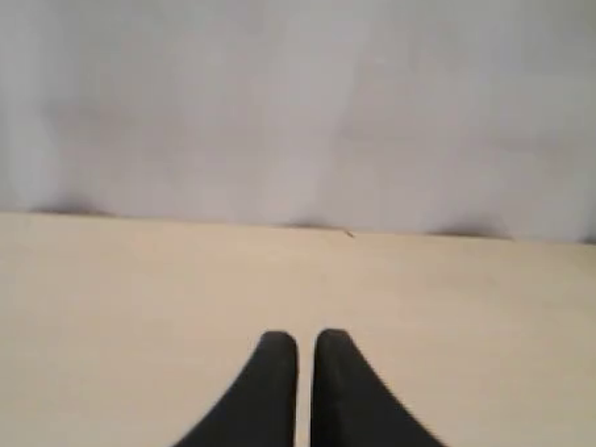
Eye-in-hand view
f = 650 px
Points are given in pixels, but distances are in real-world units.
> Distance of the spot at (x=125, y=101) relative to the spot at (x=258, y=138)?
11.0 cm.
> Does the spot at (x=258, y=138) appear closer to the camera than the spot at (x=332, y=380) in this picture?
No.
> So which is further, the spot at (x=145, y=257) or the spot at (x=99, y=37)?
The spot at (x=145, y=257).
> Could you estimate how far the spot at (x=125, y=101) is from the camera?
51.2 cm.
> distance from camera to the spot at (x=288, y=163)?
56.3 cm.
